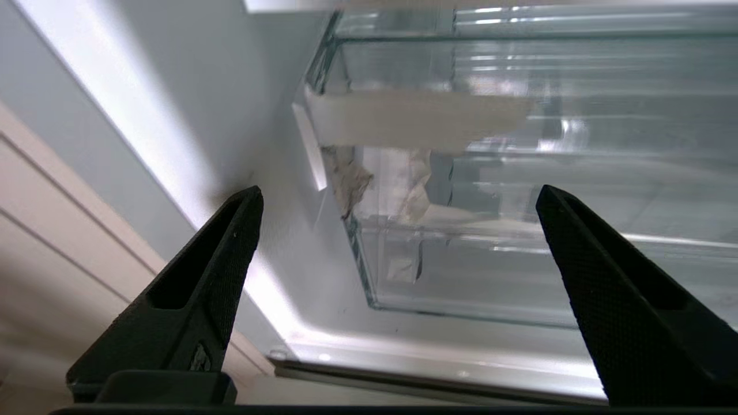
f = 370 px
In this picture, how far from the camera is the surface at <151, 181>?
The depth is 12 centimeters.

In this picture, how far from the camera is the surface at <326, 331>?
The depth is 22 centimeters.

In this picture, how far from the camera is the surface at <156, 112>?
The depth is 10 centimeters.

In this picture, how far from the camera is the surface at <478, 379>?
The depth is 22 centimeters.

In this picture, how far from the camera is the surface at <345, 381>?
The depth is 24 centimeters.

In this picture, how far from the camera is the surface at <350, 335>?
The depth is 22 centimeters.

